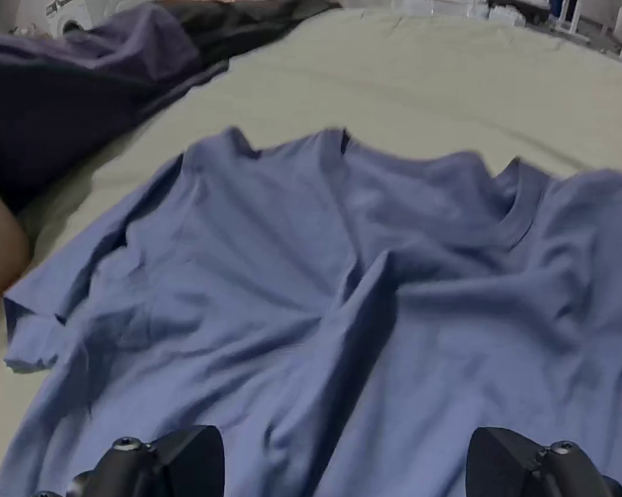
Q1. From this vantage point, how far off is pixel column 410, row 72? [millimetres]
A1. 380 millimetres.

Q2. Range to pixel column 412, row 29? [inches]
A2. 21.1 inches.

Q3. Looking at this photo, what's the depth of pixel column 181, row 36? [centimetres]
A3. 43.1 centimetres.

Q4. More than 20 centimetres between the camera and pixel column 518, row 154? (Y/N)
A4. Y.

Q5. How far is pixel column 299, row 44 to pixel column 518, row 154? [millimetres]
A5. 410 millimetres.

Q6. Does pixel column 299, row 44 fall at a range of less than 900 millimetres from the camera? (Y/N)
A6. Y.

